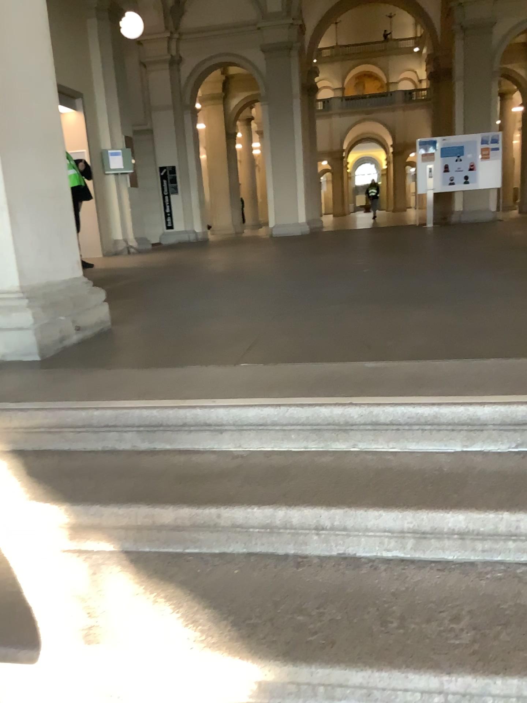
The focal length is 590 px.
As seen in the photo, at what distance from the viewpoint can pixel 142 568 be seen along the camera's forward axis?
142 cm

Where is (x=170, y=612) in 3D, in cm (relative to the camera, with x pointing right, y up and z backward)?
(-20, -58, -126)

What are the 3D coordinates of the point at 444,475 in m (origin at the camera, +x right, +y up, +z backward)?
(0.46, -0.33, -1.47)

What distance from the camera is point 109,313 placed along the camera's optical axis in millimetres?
3406

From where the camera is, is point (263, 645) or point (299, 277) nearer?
point (263, 645)

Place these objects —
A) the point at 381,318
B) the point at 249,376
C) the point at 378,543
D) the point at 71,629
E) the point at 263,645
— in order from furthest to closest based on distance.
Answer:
the point at 381,318
the point at 249,376
the point at 378,543
the point at 71,629
the point at 263,645

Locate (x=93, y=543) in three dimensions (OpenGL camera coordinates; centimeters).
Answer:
(-43, -51, -150)

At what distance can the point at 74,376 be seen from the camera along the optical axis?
6.77 ft

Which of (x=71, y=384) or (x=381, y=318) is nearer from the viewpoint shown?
(x=71, y=384)

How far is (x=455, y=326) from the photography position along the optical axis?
2.44 m

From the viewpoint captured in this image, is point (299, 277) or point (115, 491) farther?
point (299, 277)

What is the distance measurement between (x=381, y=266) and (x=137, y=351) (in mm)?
2790

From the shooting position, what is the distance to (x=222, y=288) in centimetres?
409

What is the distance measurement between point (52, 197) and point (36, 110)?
0.37m

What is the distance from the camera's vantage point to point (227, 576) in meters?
1.36

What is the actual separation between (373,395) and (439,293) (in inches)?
73.5

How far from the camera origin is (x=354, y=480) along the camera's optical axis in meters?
1.48

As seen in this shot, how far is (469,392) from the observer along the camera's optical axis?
1.61 m

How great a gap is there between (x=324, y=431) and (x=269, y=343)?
76 cm

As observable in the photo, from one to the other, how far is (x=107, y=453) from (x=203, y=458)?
12.1 inches

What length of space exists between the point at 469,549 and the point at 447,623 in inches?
7.7

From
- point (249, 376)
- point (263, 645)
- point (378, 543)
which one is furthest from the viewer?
point (249, 376)

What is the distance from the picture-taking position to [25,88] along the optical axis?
2459 mm
